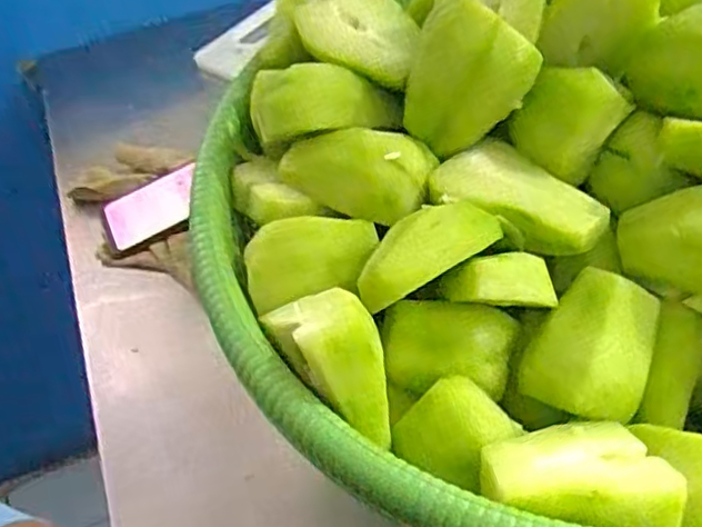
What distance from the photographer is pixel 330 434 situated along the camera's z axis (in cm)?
28.8

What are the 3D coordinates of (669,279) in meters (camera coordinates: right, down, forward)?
(0.157, 0.008, 0.325)

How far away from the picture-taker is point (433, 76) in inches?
14.91

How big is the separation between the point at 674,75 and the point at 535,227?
0.376 feet

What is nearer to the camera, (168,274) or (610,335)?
(610,335)

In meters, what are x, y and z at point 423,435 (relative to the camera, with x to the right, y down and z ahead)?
(0.034, 0.079, 0.311)

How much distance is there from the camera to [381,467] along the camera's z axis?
0.272 meters

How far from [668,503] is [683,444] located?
0.127 feet

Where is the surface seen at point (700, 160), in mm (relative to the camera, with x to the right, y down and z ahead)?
(174, -51, 330)

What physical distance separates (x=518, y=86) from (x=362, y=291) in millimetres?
140

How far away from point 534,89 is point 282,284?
0.170 meters

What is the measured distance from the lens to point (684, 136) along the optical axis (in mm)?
332

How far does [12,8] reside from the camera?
0.978m

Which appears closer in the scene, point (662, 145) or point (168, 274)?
point (662, 145)

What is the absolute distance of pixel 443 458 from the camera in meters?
0.305

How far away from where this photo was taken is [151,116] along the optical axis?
111.1cm

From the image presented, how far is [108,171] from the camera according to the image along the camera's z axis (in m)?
0.781

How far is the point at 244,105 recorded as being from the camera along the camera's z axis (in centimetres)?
43.9

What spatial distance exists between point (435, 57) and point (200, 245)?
159 millimetres

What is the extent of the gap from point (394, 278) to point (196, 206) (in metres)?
0.131
